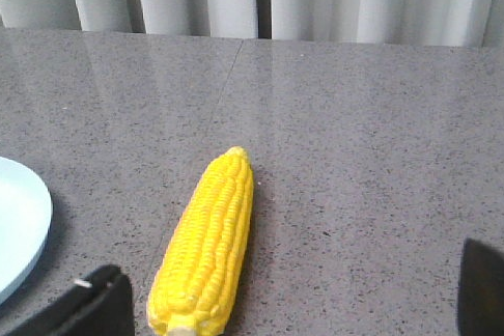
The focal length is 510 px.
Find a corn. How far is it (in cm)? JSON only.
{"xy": [194, 288], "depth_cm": 28.8}
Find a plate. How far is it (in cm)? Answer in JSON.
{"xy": [5, 198], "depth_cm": 40.9}
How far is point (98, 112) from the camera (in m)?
0.53
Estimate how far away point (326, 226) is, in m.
0.40
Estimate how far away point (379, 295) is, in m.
0.34
